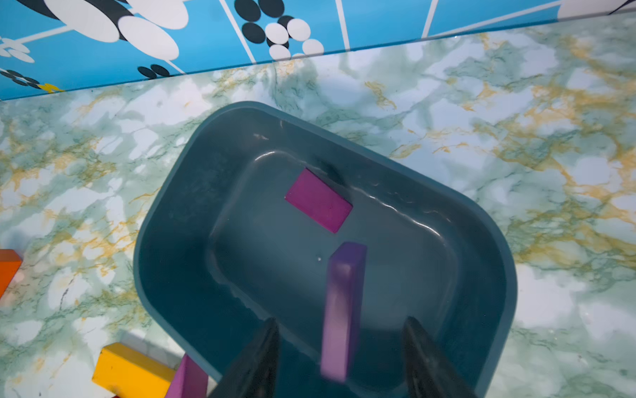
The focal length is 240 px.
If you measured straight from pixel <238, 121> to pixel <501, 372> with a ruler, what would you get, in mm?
About 273 millimeters
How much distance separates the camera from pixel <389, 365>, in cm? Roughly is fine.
About 18 centimeters
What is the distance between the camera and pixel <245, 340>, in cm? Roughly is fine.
About 19 centimeters
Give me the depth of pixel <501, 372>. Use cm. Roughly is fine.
About 17 centimeters
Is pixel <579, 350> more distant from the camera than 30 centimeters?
No
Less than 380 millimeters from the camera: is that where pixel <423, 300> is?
Yes
